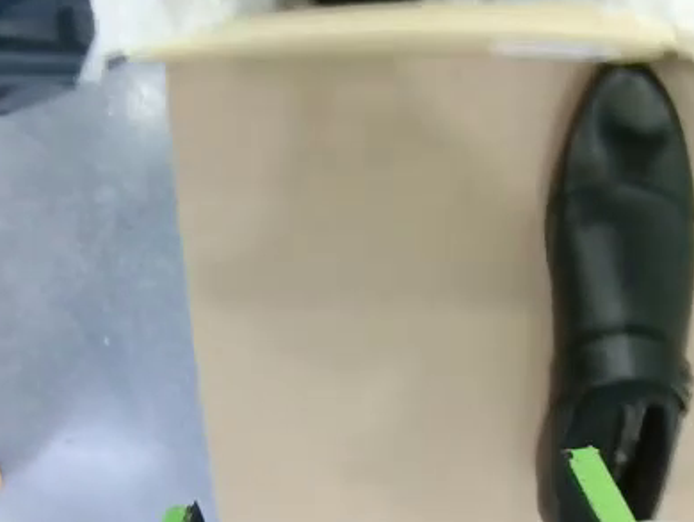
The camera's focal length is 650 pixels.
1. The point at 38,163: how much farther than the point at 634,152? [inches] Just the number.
40.4
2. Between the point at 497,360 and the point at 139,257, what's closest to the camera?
point at 497,360
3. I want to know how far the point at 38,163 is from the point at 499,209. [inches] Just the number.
49.7
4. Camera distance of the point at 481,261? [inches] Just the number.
14.3
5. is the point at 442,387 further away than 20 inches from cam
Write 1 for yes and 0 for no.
0
